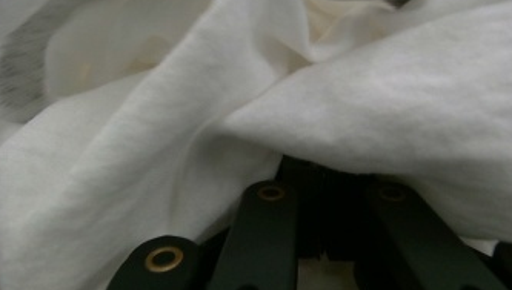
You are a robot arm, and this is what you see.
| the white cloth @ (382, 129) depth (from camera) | 0.06 m |
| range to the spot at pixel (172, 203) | 0.08 m |
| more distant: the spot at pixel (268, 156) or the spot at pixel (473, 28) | The spot at pixel (268, 156) |
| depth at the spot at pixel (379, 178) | 0.08 m |
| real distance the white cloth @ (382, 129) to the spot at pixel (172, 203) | 0.05 m |
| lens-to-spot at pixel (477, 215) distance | 0.06 m |
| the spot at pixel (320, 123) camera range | 0.06 m |
